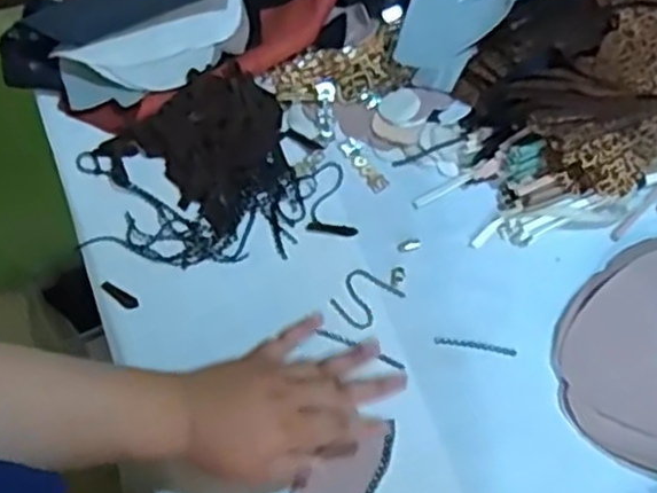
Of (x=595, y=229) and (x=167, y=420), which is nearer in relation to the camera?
(x=167, y=420)

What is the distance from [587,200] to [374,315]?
0.674 feet

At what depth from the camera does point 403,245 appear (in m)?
0.701

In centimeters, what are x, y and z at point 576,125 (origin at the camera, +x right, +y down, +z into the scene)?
(19.8, -9.7, 68.1)

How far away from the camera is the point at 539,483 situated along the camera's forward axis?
2.063ft

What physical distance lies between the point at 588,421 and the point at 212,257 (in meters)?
0.334

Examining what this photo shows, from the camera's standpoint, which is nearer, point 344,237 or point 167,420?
point 167,420

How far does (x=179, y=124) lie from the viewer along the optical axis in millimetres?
710

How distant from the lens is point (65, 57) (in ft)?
2.315

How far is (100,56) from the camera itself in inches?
28.15

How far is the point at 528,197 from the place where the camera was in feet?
2.324

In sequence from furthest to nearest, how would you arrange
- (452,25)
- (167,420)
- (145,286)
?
(452,25)
(145,286)
(167,420)

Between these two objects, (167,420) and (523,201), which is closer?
(167,420)

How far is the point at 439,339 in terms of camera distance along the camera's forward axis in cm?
66.6

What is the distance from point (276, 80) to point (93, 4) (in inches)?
7.12

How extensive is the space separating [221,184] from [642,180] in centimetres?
36.2

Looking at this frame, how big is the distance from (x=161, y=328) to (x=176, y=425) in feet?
0.511

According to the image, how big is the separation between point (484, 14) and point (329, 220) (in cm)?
23.1

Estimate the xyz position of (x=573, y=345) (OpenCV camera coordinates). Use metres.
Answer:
(0.198, 0.083, 0.672)

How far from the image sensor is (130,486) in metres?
0.595

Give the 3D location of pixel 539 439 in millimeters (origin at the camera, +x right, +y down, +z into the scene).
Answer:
(165, 155, 644)

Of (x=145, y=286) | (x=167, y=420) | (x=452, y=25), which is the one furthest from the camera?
(x=452, y=25)

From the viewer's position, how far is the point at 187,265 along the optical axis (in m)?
0.674
